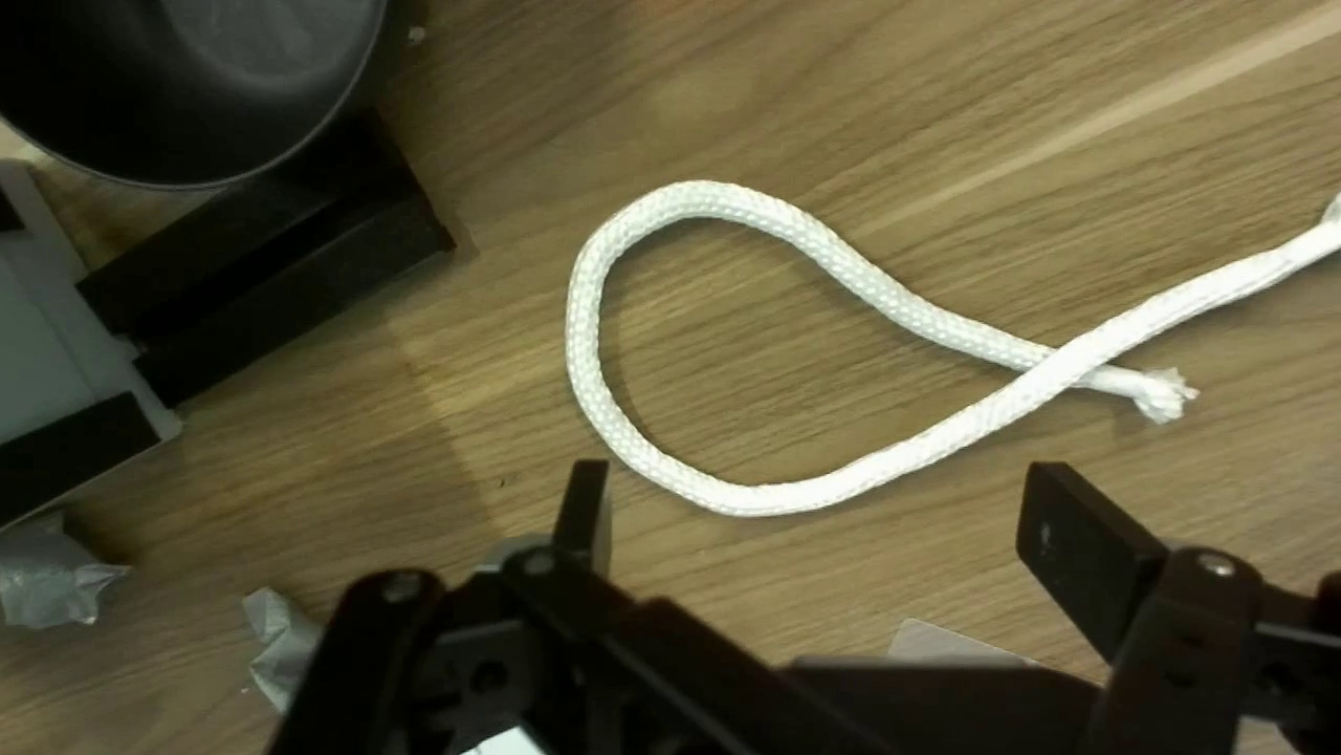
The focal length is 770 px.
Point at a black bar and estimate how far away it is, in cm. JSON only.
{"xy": [67, 452], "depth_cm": 30.5}
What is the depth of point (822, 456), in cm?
34.2
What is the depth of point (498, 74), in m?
0.306
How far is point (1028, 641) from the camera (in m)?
0.359
